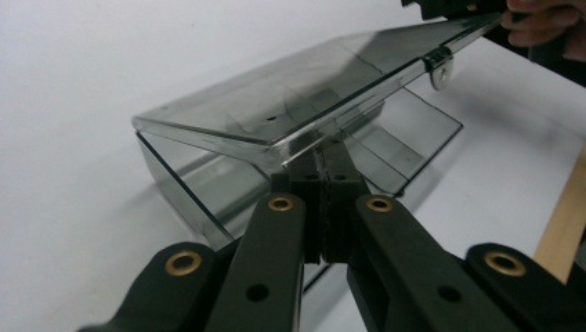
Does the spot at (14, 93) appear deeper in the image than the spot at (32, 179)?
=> yes
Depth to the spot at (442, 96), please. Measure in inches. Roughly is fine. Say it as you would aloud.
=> thirteen inches
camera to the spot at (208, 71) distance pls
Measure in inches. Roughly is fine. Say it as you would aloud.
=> eleven inches
